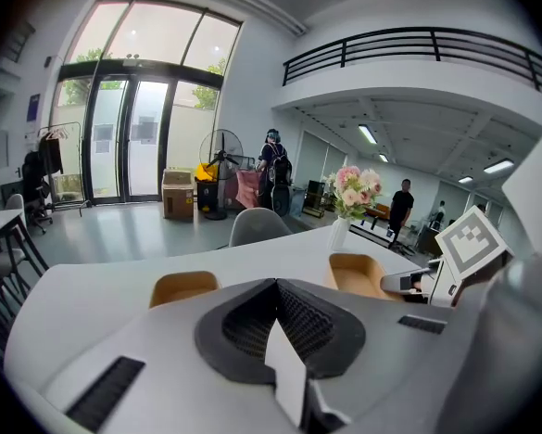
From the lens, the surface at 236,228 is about 61 centimetres away.
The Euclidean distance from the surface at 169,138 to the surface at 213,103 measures 116 centimetres.
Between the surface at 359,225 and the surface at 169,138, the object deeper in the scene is the surface at 169,138.
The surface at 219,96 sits 221 centimetres from the camera.
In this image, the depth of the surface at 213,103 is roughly 228 centimetres.
